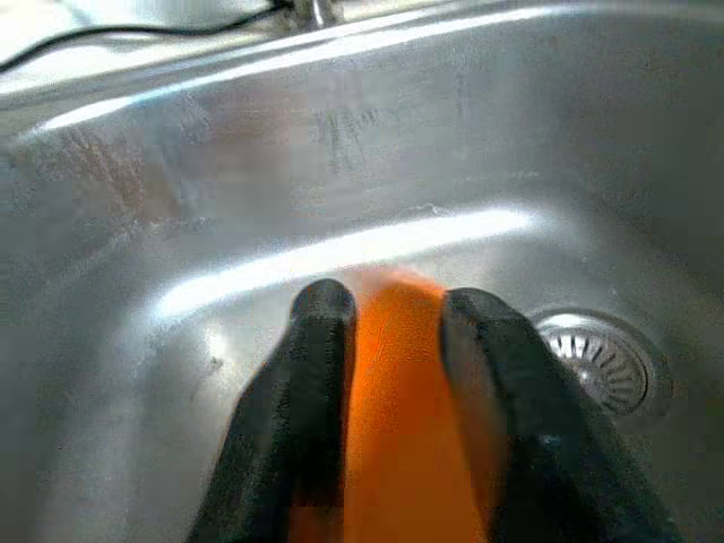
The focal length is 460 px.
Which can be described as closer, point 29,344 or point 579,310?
point 29,344

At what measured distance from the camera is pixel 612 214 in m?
0.36

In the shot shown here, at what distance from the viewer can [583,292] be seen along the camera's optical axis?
36.3 cm

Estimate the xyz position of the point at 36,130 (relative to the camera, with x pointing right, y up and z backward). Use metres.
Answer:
(-0.198, 0.083, -0.276)

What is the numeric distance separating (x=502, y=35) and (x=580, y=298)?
8.16 inches

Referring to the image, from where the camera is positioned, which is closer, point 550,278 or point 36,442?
point 36,442

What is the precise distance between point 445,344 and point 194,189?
289mm

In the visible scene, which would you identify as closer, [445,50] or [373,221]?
[445,50]

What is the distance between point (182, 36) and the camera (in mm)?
347

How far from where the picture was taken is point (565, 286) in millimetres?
370

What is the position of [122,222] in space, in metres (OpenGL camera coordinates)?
(-0.174, 0.033, -0.331)

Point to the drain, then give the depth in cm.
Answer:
(600, 362), 33.1 cm

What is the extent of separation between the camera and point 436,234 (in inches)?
16.23

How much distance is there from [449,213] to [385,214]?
60 millimetres

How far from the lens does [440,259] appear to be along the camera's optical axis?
0.40 m

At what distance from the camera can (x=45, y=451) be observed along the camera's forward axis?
0.28m

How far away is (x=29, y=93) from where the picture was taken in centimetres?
29.6

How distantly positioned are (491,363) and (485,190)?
13.95 inches
